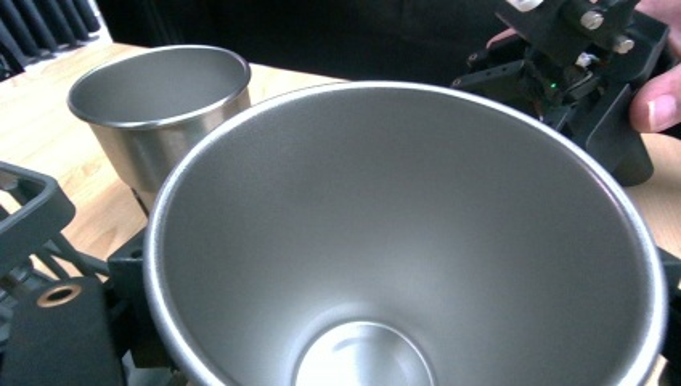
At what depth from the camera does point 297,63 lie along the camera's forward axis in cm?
126.6

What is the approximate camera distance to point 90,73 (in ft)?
0.538

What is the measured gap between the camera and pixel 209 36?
132.2cm

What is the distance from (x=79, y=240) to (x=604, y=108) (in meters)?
0.278

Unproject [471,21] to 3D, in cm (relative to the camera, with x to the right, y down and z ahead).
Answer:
(35.2, -46.2, 93.4)

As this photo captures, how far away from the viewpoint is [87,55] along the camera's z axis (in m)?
0.383

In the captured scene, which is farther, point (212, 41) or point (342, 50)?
point (212, 41)

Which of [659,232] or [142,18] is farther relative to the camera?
[142,18]

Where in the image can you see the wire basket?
[31, 209]

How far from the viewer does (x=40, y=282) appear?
14.1 cm

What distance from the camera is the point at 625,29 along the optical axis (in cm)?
14.2

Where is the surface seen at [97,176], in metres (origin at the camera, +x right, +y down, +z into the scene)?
(-0.169, -0.012, 0.240)

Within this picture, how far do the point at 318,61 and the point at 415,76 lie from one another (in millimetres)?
350

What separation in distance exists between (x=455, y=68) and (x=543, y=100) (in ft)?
3.108

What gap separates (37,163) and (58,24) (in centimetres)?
202.3

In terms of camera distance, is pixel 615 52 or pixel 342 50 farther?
pixel 342 50

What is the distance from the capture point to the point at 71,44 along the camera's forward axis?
1.770 m

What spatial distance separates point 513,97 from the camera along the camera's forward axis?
0.204 m
